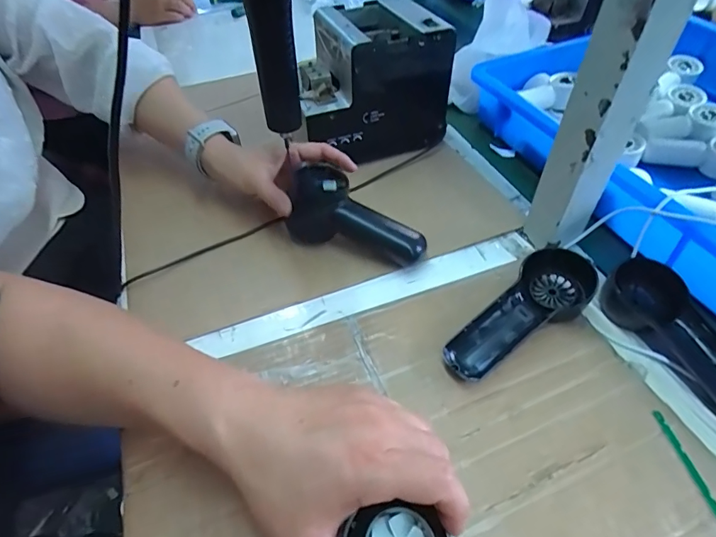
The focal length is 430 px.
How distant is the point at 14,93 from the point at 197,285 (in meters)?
0.307

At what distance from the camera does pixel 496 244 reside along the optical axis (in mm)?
454

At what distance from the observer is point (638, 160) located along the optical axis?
1.753 feet

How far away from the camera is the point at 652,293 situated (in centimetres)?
38.7

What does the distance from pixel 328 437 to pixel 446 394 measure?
0.435 ft

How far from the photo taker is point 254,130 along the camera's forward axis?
2.392ft

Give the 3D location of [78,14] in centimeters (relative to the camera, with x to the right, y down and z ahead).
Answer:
(-31.3, -28.4, 48.7)

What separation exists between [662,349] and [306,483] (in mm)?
315

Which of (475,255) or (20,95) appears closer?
(475,255)

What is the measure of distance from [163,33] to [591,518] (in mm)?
1141

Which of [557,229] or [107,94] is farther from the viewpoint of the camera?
[107,94]

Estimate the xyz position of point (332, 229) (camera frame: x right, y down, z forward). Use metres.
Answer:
(-0.026, -0.040, 0.442)

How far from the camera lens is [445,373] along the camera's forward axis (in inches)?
13.71

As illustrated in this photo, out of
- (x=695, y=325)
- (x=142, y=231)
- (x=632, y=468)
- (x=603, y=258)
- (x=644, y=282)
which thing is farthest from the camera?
(x=142, y=231)

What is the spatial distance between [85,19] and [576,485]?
650 millimetres

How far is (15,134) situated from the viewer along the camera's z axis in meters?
0.471

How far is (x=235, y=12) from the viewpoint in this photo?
101.3cm

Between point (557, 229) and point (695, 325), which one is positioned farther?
point (557, 229)

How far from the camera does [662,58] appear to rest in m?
0.309

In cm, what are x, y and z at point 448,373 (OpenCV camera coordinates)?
(7.2, 8.4, 34.8)

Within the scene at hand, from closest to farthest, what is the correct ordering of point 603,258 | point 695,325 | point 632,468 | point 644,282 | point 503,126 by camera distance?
point 632,468 < point 695,325 < point 644,282 < point 603,258 < point 503,126

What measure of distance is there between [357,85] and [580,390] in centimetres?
37.3

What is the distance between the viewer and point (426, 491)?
8.99 inches
